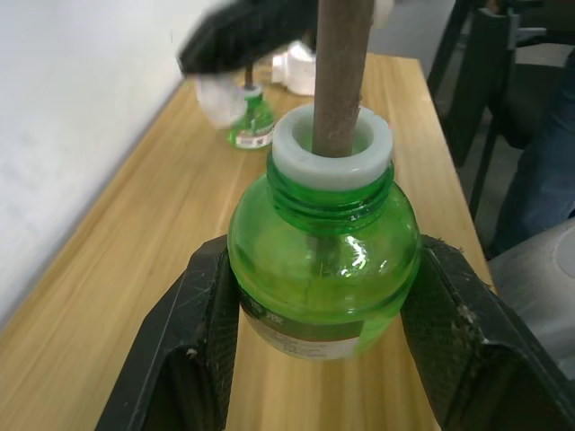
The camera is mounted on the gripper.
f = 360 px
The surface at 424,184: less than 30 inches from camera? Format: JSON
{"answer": true}
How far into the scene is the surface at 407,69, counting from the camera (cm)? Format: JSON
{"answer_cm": 47.0}
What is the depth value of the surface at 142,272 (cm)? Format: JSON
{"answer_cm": 22.7}
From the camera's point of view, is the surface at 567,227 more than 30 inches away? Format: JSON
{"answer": false}
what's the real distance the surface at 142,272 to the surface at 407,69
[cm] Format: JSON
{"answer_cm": 42.0}
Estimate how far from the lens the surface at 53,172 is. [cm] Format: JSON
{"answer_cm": 22.2}
